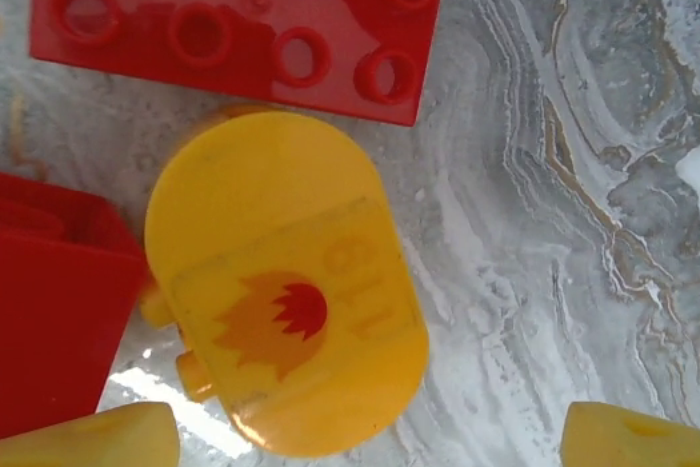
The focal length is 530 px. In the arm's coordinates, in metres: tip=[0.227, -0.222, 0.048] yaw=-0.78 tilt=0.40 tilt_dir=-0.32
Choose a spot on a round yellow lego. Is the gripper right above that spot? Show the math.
Round yellow lego: at (286, 300)
Going straight down, the gripper lands at: (365, 426)
Error right in the image ≈ -0.013 m
Error up in the image ≈ 0.026 m
Image right, in the arm's axes = (cos(yaw), sin(yaw)) = (cos(-0.78), sin(-0.78)) = (0.711, -0.703)
Image up, in the arm's axes = (-sin(yaw), cos(yaw)) = (0.703, 0.711)
Move = error right × image right + error up × image up = -0.013 × (0.711, -0.703) + 0.026 × (0.703, 0.711) = (0.009, 0.028) m
Target = tip + move = (0.227, -0.222) + (0.009, 0.028) = (0.236, -0.194) m
Distance to move = √(0.009² + 0.028²) = 0.029 m
Lined up (within 0.02 m)? 0.029 ≥ 0.02, so no
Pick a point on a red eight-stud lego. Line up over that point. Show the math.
Red eight-stud lego: at (235, 8)
Going straight down, the gripper lands at: (365, 426)
Error right in the image ≈ -0.016 m
Error up in the image ≈ 0.072 m
Image right, in the arm's axes = (cos(yaw), sin(yaw)) = (cos(-0.78), sin(-0.78)) = (0.711, -0.703)
Image up, in the arm's axes = (-sin(yaw), cos(yaw)) = (0.703, 0.711)
Move = error right × image right + error up × image up = -0.016 × (0.711, -0.703) + 0.072 × (0.703, 0.711) = (0.039, 0.062) m
Target = tip + move = (0.227, -0.222) + (0.039, 0.062) = (0.266, -0.160) m
Distance to move = √(0.039² + 0.062²) = 0.073 m
Already lined up (within 0.02 m)? 0.073 ≥ 0.02, so no
